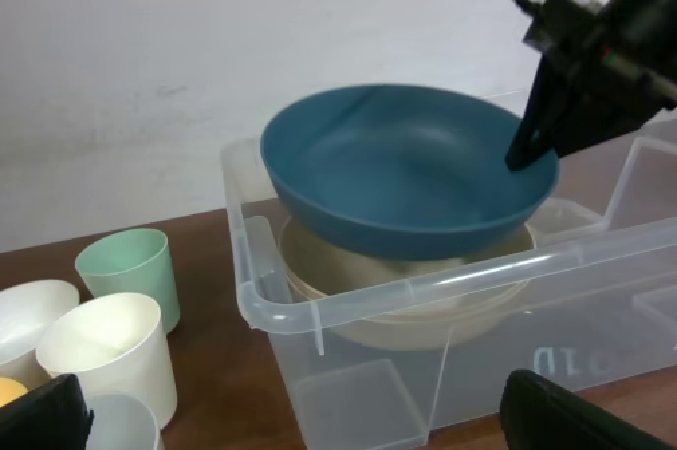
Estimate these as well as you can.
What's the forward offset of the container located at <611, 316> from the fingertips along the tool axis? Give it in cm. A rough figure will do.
approximately 13 centimeters
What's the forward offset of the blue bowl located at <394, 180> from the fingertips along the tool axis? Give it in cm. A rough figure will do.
approximately 27 centimeters
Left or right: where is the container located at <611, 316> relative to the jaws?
right
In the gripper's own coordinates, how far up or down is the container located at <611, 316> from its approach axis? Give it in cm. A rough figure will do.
8 centimeters down
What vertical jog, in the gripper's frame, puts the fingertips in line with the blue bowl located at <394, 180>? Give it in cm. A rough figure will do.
4 centimeters down
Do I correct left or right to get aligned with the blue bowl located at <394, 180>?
right
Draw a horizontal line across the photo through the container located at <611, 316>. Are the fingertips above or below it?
below
